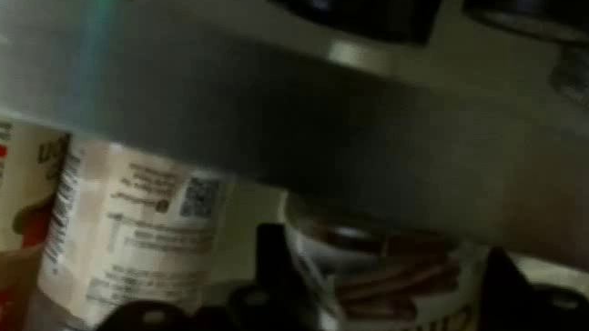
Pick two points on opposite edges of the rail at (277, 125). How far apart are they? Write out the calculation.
Actual span: about 2.3 cm
Edges: (262, 181), (298, 52)
Span in the image = sqrt((298 - 262)^2 + (181 - 52)^2) = 134 px
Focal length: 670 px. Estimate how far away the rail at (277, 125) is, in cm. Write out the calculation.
Distance from the camera = focal length * actual span / span in the image = 670 * 2.3 / 134 = 11.5 cm
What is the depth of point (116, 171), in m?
0.151
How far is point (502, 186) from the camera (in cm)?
12.1
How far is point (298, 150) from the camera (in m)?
0.117
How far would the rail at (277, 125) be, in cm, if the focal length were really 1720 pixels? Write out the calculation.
Distance from the camera = focal length * actual span / span in the image = 1720 * 2.3 / 134 = 29.5 cm
